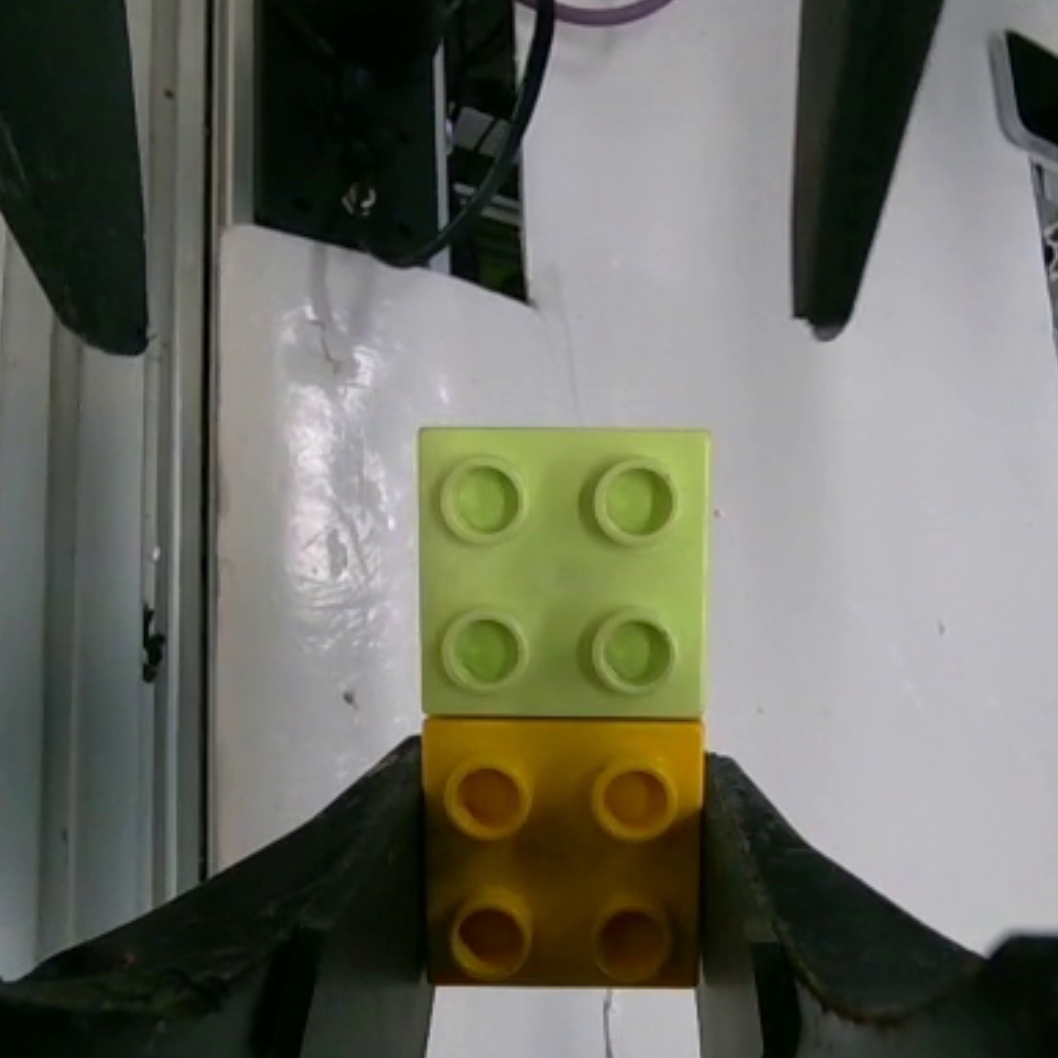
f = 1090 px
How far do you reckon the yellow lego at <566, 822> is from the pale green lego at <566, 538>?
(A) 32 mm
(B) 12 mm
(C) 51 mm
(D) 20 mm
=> (A) 32 mm
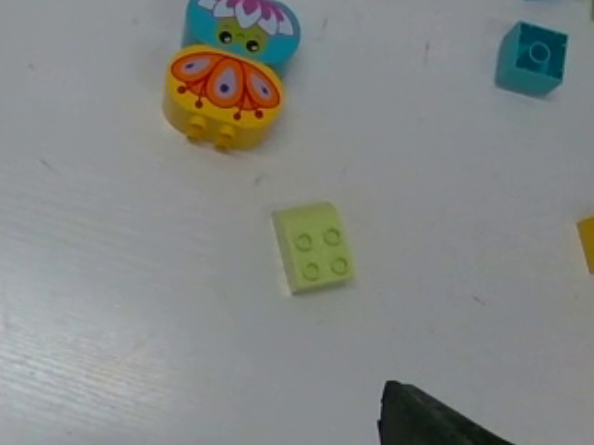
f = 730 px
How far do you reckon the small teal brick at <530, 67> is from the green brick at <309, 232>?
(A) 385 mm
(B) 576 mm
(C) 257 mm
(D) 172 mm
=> (D) 172 mm
